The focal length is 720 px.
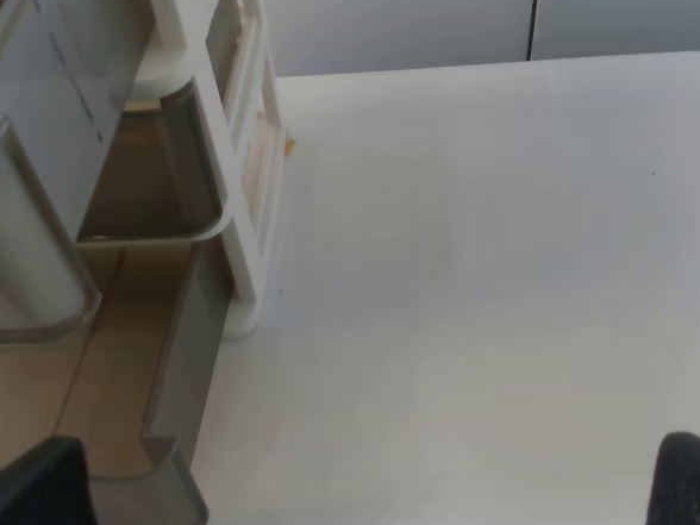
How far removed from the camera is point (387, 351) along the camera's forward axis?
44.9 centimetres

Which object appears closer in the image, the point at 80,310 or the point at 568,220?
the point at 80,310

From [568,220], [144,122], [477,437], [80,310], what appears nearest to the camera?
[80,310]

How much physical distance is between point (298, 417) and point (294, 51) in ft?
1.430

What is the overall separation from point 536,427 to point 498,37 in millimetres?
439

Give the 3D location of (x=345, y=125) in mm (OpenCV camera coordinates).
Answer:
(-3, -112, 597)

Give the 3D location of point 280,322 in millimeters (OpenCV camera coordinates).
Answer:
(-45, 39, 467)

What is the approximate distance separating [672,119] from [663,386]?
0.823 feet

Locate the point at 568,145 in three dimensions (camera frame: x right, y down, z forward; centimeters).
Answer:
(16.9, -9.0, 56.6)

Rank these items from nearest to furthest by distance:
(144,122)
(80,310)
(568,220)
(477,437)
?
1. (80,310)
2. (144,122)
3. (477,437)
4. (568,220)

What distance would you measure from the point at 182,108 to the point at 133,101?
2.2 centimetres

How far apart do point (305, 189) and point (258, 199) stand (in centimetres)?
5.8

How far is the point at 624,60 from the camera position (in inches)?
24.97

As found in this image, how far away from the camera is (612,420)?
41.1 centimetres

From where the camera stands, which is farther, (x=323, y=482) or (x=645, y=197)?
(x=645, y=197)

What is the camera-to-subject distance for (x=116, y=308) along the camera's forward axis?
476 mm

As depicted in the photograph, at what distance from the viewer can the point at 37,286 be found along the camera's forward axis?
0.251 metres

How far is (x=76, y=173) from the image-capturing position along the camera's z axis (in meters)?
0.270

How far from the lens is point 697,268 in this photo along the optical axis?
0.480 m

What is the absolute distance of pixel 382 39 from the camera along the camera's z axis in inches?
28.44

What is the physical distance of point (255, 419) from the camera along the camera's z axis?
422mm

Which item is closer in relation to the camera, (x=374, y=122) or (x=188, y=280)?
(x=188, y=280)

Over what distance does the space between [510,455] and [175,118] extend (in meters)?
0.250
